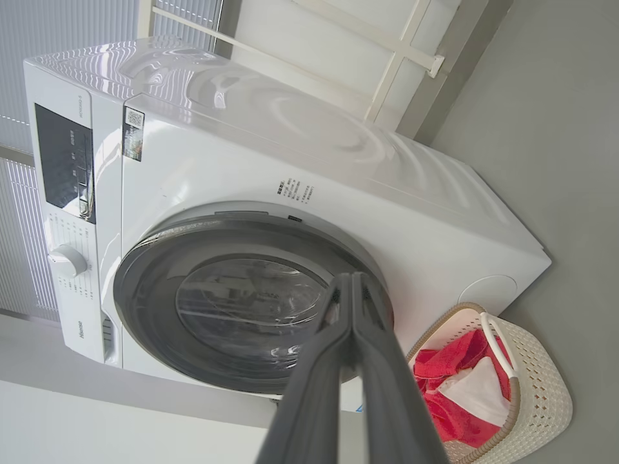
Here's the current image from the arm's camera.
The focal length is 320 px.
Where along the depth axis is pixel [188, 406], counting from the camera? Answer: Approx. 1.83 m
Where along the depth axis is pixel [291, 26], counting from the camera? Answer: Approx. 1.21 m
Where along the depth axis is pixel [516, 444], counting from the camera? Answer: Approx. 0.39 m
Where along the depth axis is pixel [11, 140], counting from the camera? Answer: Approx. 1.41 m
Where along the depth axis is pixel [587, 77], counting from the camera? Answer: Approx. 0.60 m
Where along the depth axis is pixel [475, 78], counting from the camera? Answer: Approx. 1.09 m
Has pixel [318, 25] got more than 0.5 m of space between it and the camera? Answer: Yes
